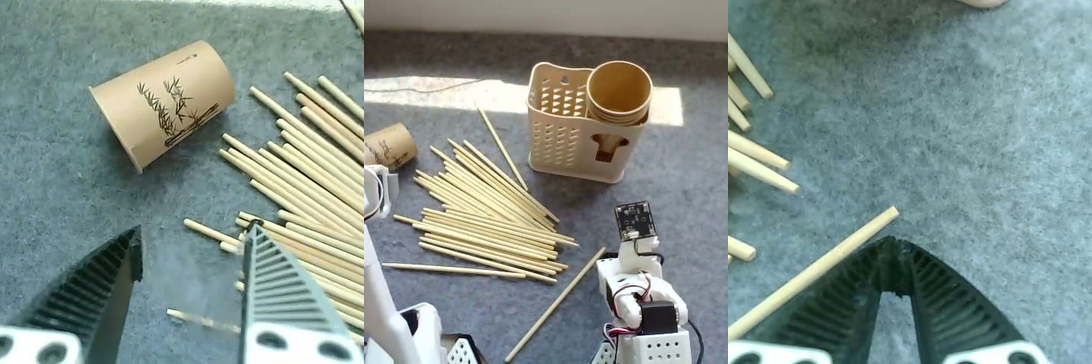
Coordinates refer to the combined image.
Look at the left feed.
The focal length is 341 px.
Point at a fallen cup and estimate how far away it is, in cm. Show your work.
Pixel: (164, 102)
Edges: (114, 131), (224, 65)
Apparent size = √((224 − 114)² + (131 − 65)²) = 128 px
Actual size ≈ 9.1 cm
Distance = focal length × actual size / apparent size = 341 × 9.1 / 128 = 24.2 cm
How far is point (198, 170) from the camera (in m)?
0.271
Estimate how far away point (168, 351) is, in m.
0.252
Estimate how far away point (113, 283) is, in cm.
10.2
